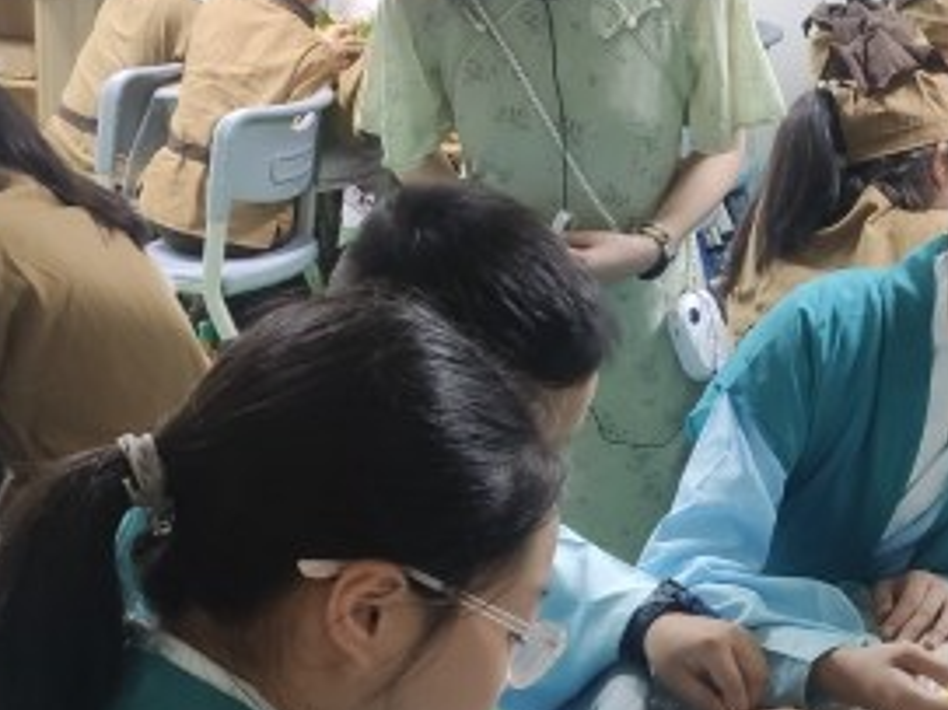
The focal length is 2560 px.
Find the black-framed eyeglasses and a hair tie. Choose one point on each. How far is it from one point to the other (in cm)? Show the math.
Black-framed eyeglasses: pixel (515, 627), depth: about 123.7 cm
Hair tie: pixel (138, 526), depth: about 113.6 cm
Gap in the image plane: about 16.2 cm
Depth gap = 123.7 - 113.6 = 10.1 cm
Distance = sqrt(gap in the image plane^2 + depth gap^2) = sqrt(16.2^2 + 10.1^2) = 19.1 cm
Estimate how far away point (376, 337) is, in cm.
115.0
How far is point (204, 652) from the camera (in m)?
1.16
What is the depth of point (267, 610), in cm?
116.3
